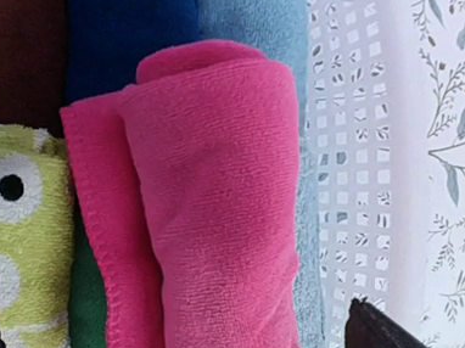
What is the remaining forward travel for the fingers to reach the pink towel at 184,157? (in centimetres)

4.8 centimetres

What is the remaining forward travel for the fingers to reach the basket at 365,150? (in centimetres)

10.2 centimetres

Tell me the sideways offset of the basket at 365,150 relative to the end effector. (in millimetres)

95 millimetres right

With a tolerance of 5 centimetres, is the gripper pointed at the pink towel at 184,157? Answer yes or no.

yes

